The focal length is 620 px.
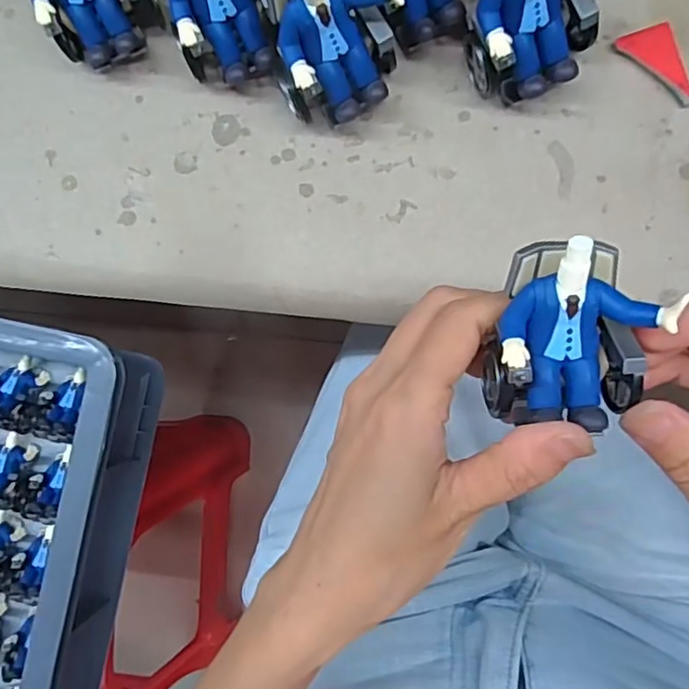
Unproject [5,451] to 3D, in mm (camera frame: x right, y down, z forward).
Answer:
(-287, 91, 499)

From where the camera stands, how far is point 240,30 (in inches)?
10.53

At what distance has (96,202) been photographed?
289mm

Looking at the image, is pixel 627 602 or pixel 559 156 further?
pixel 627 602

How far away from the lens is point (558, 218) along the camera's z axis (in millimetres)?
275

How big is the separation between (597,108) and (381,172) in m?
0.095

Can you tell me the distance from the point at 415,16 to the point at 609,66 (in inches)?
3.42

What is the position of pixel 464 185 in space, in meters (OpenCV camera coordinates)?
(0.051, -0.069, 0.280)

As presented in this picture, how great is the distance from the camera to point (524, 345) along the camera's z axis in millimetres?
206

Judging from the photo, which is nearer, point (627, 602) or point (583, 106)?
point (583, 106)

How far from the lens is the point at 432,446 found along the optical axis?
0.203 meters

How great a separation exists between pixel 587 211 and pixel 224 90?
0.172 meters

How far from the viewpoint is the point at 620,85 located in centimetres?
27.9

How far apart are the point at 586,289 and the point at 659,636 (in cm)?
25.3

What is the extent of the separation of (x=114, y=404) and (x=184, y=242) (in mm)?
168

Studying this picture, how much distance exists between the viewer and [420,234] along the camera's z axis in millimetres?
279

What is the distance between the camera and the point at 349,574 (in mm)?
209

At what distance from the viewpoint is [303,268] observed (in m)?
0.279

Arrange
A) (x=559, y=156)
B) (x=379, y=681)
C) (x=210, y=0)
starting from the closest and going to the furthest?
(x=210, y=0) < (x=559, y=156) < (x=379, y=681)

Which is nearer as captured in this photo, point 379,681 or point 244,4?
point 244,4

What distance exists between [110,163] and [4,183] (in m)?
0.054

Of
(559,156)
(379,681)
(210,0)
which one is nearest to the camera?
(210,0)

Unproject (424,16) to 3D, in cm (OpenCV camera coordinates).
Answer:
(3.2, -13.6, 26.7)
